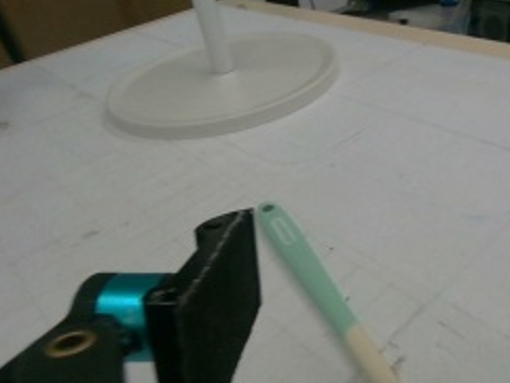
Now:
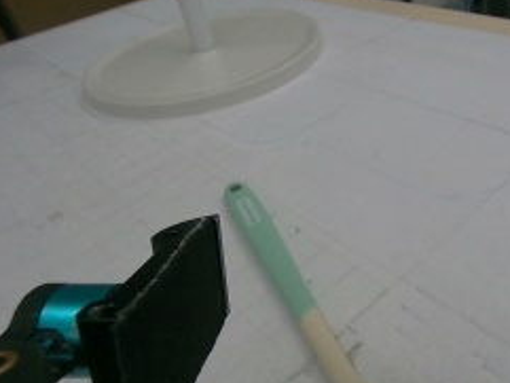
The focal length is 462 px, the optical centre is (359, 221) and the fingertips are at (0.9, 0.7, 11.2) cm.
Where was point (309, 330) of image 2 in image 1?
[353, 345]
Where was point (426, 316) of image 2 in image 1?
[463, 331]
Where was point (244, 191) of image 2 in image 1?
[276, 211]
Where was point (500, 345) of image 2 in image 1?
out of view
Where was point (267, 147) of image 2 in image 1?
[294, 167]
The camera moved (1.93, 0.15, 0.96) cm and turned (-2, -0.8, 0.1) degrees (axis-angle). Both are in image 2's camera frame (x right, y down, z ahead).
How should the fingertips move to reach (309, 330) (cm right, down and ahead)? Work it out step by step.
In image 1: (353, 345)
Lens distortion: small
Without the rotation = (353, 345) rotated by (2, 0.8, -0.1) degrees = (360, 328)
Disparity in x = 360 − 309 = 51 px
Pixels from centre = 360 − 359 = 1 px
Depth = (focal length × move right − pixels from centre × move ahead) / disparity = (462 × 1.93 − 1 × 0.96) / 51 = (891.66 − 0.96) / 51 = 890.7 / 51 = 17.5 cm
Right of the camera = (x − centre x) × depth / focal length = (309 − 359) × 17.5 / 462 = -1.9 cm
Down from the camera = (y − centre y) × depth / focal length = (330 − 221) × 17.5 / 462 = 4.1 cm
Offset = (right, down, depth) − fingertips = (-1.9, 4.1, 17.5) − (0.9, 0.7, 11.2) = (-2.8, 3.4, 6.3) cm
Is that point where the fingertips would close? no
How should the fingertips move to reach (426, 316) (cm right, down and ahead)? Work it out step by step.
In image 1: (463, 331)
Lens distortion: small
Without the rotation = (463, 331) rotated by (2, 0.8, -0.1) degrees = (469, 314)
Disparity in x = 469 − 426 = 43 px
Pixels from centre = 469 − 359 = 110 px
Depth = (focal length × move right − pixels from centre × move ahead) / disparity = (462 × 1.93 − 110 × 0.96) / 43 = (891.66 − 105.6) / 43 = 786.06 / 43 = 18.3 cm
Right of the camera = (x − centre x) × depth / focal length = (426 − 359) × 18.3 / 462 = 2.7 cm
Down from the camera = (y − centre y) × depth / focal length = (316 − 221) × 18.3 / 462 = 3.8 cm
Offset = (right, down, depth) − fingertips = (2.7, 3.8, 18.3) − (0.9, 0.7, 11.2) = (1.8, 3.1, 7.1) cm
Is that point where the fingertips would close? no
